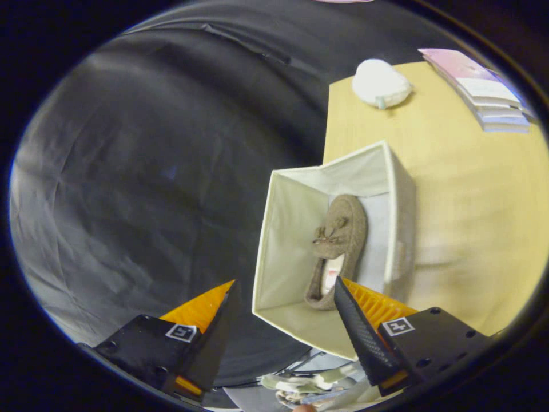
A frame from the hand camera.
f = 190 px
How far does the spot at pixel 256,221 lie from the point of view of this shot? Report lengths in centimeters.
54.7 cm.
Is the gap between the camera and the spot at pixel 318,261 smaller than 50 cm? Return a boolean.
True
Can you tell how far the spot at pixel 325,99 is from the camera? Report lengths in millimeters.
643 mm.
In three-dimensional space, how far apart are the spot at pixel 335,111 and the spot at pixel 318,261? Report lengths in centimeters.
49.6 cm.
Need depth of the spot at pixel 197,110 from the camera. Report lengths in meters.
0.396 m.
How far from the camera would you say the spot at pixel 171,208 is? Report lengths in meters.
0.384 m.
